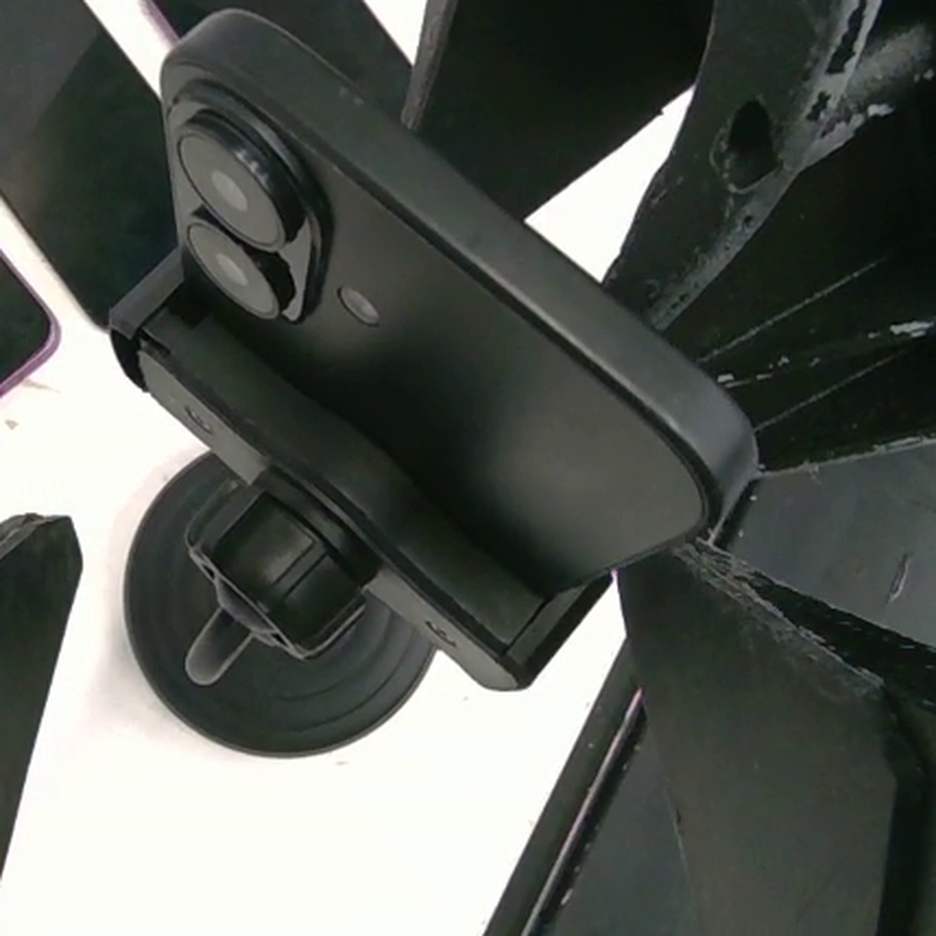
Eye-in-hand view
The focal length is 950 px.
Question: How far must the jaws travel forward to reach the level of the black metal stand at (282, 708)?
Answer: Estimated 51 mm.

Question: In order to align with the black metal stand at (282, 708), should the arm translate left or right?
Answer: It's left for the black metal stand at (282, 708).

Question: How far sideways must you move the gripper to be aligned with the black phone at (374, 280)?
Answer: About 4 mm to the right.

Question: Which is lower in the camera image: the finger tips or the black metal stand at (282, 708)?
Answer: In the camera image, the black metal stand at (282, 708) appears lower than the finger tips.

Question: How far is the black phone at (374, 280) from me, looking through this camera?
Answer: It's 95 mm away.

